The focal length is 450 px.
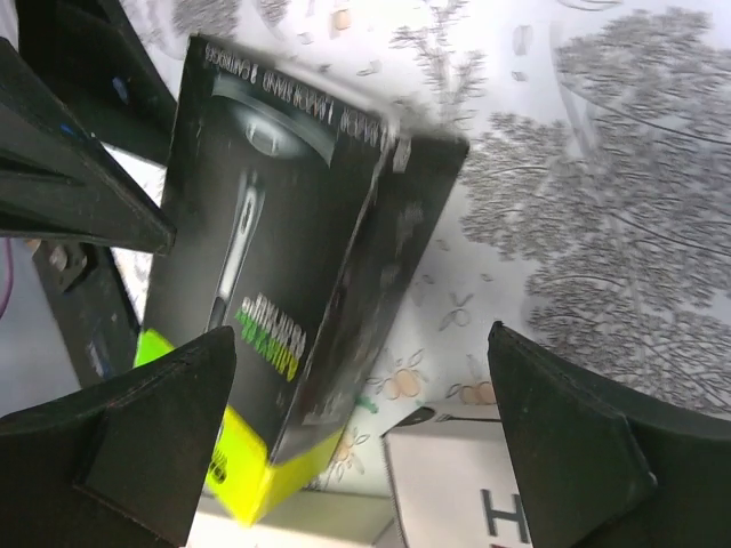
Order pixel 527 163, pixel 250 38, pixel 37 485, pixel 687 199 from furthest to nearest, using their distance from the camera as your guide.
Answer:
1. pixel 250 38
2. pixel 527 163
3. pixel 687 199
4. pixel 37 485

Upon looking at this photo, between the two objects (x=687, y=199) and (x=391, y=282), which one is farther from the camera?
(x=391, y=282)

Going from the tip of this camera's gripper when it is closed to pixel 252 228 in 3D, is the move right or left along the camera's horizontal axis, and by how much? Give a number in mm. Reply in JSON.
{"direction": "left", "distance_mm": 38}

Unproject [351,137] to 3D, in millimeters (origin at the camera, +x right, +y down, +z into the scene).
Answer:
(-4, -40, 128)

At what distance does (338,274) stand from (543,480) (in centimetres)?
7.9

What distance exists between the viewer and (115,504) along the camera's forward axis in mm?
78

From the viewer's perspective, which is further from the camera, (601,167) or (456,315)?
(456,315)

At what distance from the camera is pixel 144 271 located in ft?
1.002

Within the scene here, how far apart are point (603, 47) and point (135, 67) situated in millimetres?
165

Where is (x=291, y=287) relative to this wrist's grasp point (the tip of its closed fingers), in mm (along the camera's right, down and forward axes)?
(-24, -16, 4)

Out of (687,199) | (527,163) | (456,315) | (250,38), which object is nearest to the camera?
(687,199)

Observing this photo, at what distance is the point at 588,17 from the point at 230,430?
19.7 centimetres

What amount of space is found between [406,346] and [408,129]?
0.325 feet

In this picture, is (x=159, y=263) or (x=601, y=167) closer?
(x=601, y=167)

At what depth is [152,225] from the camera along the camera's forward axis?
0.511 feet

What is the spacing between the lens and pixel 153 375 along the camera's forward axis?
3.87 inches

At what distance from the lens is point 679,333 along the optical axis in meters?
0.137

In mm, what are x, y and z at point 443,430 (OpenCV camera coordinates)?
(27, 53, 158)

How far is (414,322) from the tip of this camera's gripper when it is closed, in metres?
0.046

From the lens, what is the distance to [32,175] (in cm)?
14.0

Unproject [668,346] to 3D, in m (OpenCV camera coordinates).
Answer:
(0.095, 0.021, 0.139)

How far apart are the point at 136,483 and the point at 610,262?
0.471 ft

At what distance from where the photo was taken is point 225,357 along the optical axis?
0.449 ft

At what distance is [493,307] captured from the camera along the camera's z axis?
0.554 ft

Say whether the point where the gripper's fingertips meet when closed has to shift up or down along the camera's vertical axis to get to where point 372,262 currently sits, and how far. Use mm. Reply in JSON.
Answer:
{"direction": "up", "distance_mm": 25}

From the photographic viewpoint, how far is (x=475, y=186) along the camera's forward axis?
16.5cm

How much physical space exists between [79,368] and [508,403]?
15.95 inches
